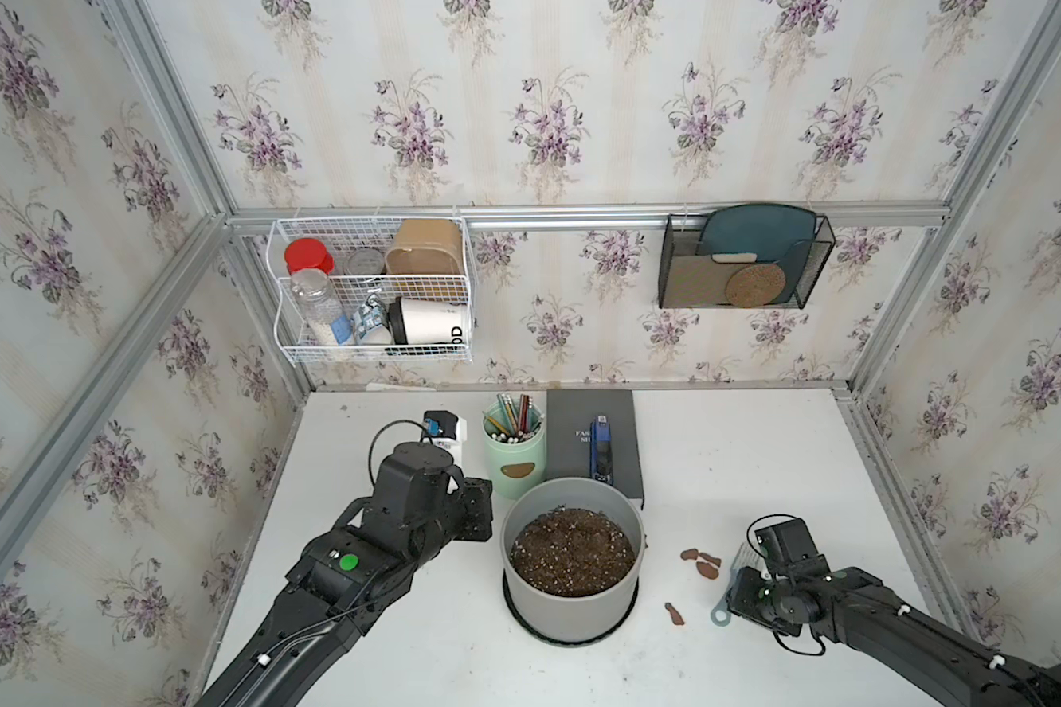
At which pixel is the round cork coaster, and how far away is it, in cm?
(750, 287), 99.2 cm
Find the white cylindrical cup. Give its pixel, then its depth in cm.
(411, 322), 93.7 cm
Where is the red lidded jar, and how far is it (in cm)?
(304, 253), 93.2 cm
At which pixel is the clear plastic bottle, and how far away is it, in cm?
(319, 314), 92.2 cm
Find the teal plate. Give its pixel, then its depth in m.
(778, 234), 0.950 m
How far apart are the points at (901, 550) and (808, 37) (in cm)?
79.7
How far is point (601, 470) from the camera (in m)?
0.993
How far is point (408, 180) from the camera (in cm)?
94.4
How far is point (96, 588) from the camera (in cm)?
72.5
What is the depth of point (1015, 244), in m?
0.864
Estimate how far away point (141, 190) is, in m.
0.796
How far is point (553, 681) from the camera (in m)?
0.854
